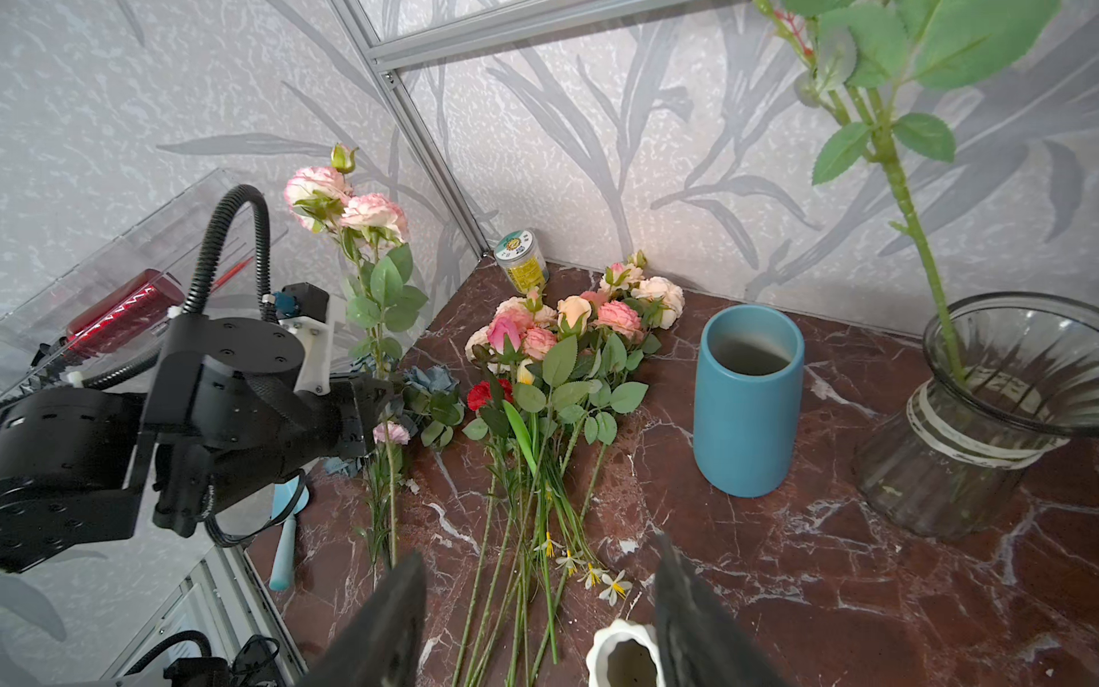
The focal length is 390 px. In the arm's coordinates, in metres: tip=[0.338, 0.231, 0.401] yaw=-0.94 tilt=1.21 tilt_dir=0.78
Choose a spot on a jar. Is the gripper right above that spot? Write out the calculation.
Jar: pixel (940, 466)
Spot straight below the gripper: (682, 672)
Gap right in the picture ≈ 0.226 m
Gap up in the picture ≈ 0.107 m
Picture right, in the arm's axes = (cos(yaw), sin(yaw)) = (cos(-0.94), sin(-0.94)) = (0.590, -0.808)
Picture up, in the arm's axes = (-sin(yaw), cos(yaw)) = (0.808, 0.590)
Move = gap right · picture right + gap up · picture up = 0.226 · (0.590, -0.808) + 0.107 · (0.808, 0.590) = (0.220, -0.119) m
Target = tip + move = (0.338, 0.231) + (0.220, -0.119) = (0.558, 0.112) m
Distance to move = √(0.220² + (-0.119)²) = 0.250 m
Lined up (within 0.02 m)? 0.250 ≥ 0.02, so no
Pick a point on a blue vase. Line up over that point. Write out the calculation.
Blue vase: pixel (753, 344)
Spot straight below the gripper: (682, 672)
Gap right in the picture ≈ 0.123 m
Gap up in the picture ≈ 0.200 m
Picture right, in the arm's axes = (cos(yaw), sin(yaw)) = (cos(-0.94), sin(-0.94)) = (0.590, -0.808)
Picture up, in the arm's axes = (-sin(yaw), cos(yaw)) = (0.808, 0.590)
Move = gap right · picture right + gap up · picture up = 0.123 · (0.590, -0.808) + 0.200 · (0.808, 0.590) = (0.234, 0.019) m
Target = tip + move = (0.338, 0.231) + (0.234, 0.019) = (0.572, 0.250) m
Distance to move = √(0.234² + 0.019²) = 0.235 m
Already lined up (within 0.02 m)? 0.235 ≥ 0.02, so no
